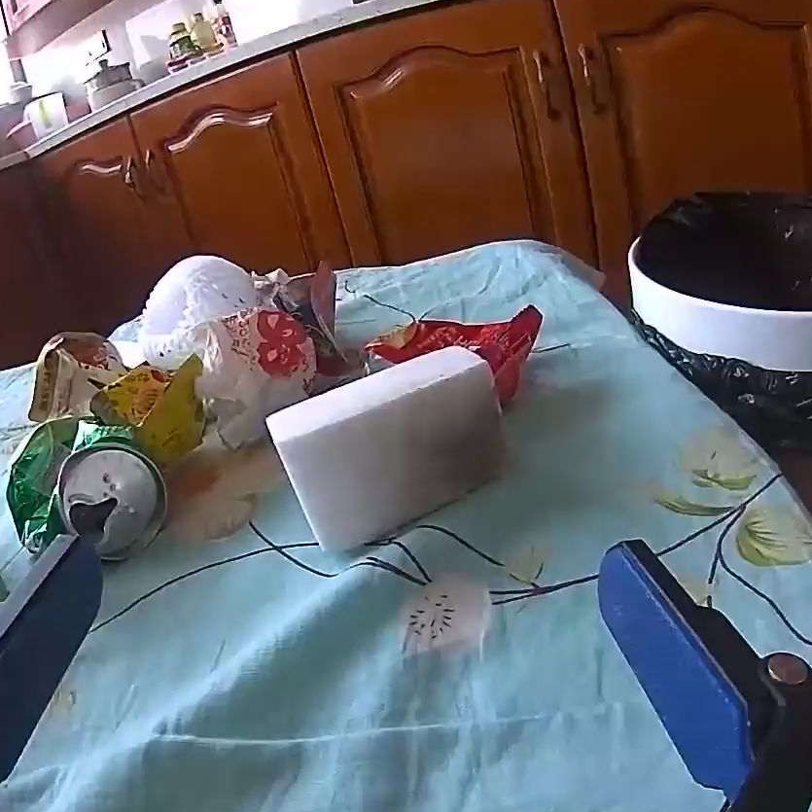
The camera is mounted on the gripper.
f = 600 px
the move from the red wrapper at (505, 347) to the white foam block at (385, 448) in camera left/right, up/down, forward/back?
Left 5.9 cm, down 3.6 cm, back 6.5 cm
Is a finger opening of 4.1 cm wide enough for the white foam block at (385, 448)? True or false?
False
